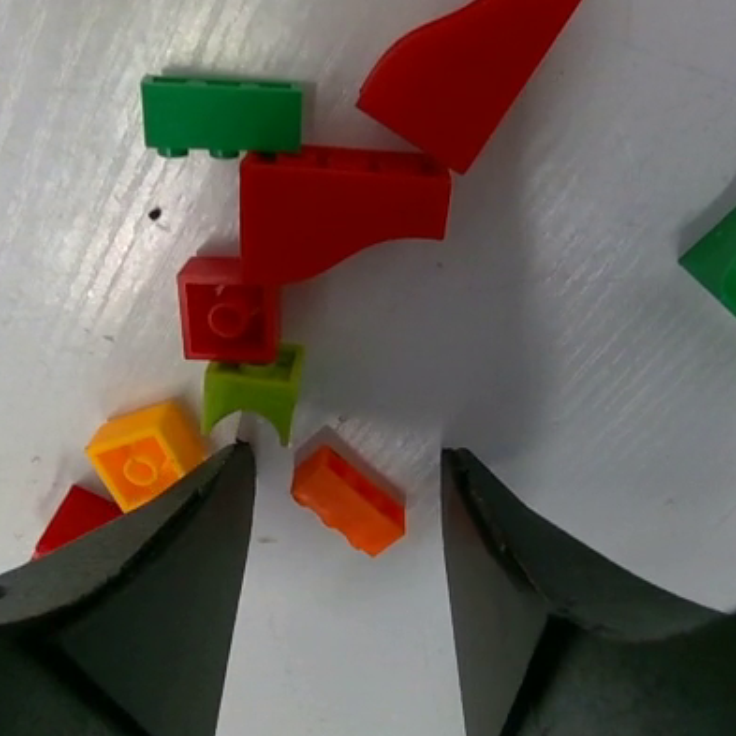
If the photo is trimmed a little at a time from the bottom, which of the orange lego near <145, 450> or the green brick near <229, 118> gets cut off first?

The orange lego.

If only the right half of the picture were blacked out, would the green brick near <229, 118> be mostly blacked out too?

No.

